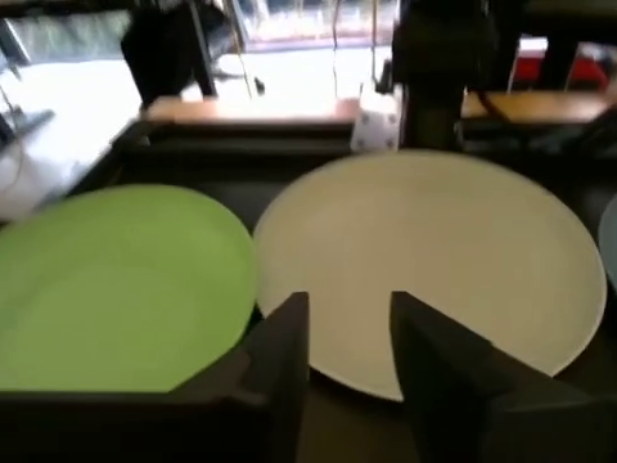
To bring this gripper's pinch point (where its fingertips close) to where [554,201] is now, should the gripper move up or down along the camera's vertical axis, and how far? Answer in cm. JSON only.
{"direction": "up", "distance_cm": 4.4}

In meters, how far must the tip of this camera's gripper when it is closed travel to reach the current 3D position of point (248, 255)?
0.203

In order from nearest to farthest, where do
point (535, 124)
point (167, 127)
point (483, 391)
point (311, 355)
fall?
point (483, 391) < point (311, 355) < point (535, 124) < point (167, 127)

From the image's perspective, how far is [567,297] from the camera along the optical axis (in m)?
0.274

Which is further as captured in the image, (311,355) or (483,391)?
(311,355)

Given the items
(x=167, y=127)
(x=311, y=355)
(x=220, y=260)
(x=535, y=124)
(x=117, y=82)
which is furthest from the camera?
(x=117, y=82)

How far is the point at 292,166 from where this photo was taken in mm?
440

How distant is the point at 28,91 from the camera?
3.110 m

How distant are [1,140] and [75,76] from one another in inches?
37.99

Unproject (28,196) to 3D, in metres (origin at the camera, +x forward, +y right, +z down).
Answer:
(2.066, -1.396, -0.176)

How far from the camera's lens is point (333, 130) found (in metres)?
0.464

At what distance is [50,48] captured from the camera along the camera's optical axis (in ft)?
10.176

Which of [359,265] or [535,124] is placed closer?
[359,265]

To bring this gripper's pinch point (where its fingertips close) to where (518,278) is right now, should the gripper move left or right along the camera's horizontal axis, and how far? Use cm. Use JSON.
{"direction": "right", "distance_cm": 14.0}

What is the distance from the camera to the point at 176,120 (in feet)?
1.711

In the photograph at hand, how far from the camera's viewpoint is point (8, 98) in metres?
2.756

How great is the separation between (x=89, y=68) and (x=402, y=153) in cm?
365.8

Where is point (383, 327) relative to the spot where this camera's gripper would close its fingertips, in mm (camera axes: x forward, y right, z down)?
(169, 40, 44)

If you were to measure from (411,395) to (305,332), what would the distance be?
0.027 m

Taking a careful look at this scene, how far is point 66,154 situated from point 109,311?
2.407m

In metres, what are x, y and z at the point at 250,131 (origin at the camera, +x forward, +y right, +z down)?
(0.481, -0.067, -0.115)

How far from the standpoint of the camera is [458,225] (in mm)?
346

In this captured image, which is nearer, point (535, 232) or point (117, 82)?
point (535, 232)

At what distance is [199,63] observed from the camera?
210.0 centimetres

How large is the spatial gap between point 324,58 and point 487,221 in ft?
8.414

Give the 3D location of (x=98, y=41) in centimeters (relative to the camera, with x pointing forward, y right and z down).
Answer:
(299.3, -151.6, -136.7)

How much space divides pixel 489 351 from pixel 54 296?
343mm
